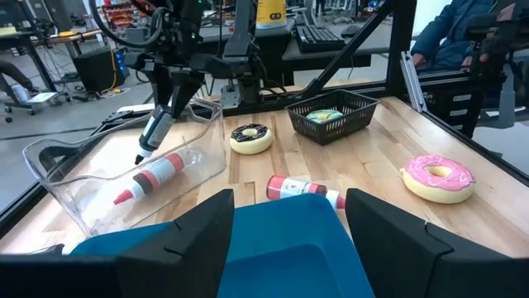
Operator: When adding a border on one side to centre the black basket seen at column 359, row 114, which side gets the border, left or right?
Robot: right
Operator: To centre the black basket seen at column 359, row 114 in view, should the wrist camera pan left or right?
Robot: right
